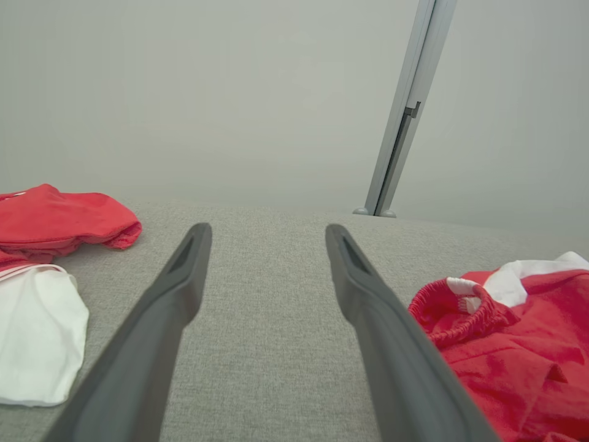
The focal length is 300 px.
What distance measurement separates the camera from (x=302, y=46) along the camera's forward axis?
576mm

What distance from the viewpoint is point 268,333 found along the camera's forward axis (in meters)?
0.23

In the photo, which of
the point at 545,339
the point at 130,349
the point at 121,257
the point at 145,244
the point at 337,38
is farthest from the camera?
the point at 337,38

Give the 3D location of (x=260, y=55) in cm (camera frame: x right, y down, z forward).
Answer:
(-6.7, -32.8, 58.0)

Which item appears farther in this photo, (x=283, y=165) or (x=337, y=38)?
(x=283, y=165)

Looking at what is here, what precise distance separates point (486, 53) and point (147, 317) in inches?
29.92

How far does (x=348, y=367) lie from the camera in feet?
0.71

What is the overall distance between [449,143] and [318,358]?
2.075ft

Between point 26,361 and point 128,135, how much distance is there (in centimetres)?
58.8

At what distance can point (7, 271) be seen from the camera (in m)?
0.22

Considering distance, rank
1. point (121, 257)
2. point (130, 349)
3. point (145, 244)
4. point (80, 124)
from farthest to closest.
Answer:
point (80, 124)
point (145, 244)
point (121, 257)
point (130, 349)

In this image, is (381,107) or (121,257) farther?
(381,107)

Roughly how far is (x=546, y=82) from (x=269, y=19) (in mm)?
584

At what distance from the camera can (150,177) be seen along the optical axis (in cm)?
69.5

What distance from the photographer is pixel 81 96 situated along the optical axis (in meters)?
0.60

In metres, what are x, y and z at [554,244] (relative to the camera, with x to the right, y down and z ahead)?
(0.387, 0.035, 0.453)

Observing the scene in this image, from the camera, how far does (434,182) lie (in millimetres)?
730

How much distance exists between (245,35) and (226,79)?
0.09 m

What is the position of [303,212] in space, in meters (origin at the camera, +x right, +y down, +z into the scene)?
(0.012, -0.011, 0.427)

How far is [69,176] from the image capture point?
686 mm

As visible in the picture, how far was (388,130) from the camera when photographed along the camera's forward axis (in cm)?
66.6

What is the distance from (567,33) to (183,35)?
75.5 cm

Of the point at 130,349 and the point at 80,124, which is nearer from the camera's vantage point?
the point at 130,349
